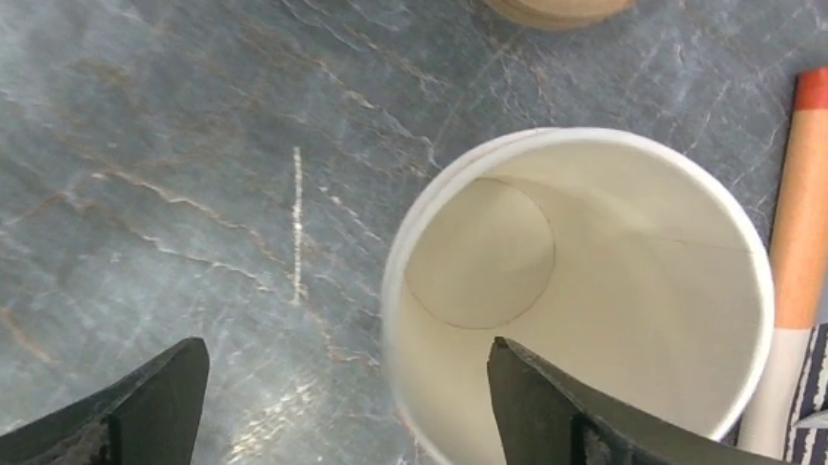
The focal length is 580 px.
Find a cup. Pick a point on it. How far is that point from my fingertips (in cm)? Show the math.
Where the fingertips would meet: at (345, 353), depth ~ 14.9 cm
Cup: at (586, 245), depth ~ 20.1 cm
Ahead = object depth - fingertip depth = 20.1 - 14.9 = 5.2 cm
Right of the fingertips ~ 8.4 cm
Down from the fingertips ~ -3.0 cm
Distance = sqrt(ahead**2 + right**2 + down**2) = sqrt(5.2**2 + 8.4**2 + (-3.0)**2) = 10.3 cm
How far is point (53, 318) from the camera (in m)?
0.262
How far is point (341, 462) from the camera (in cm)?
27.5
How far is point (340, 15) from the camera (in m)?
0.238
